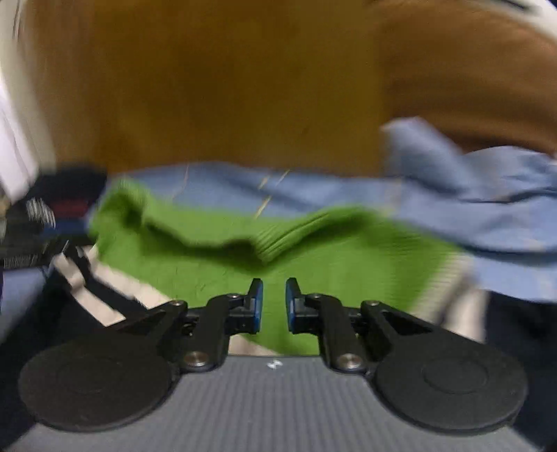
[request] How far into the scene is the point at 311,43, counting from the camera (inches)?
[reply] about 12.1 in
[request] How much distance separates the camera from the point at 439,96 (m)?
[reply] about 0.286 m
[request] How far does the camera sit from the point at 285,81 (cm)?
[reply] about 35.2 cm
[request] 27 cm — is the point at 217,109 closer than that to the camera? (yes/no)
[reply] no
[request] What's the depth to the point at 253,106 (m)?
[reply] about 0.387 m
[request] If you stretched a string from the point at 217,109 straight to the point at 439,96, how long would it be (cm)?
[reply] about 35.5 cm
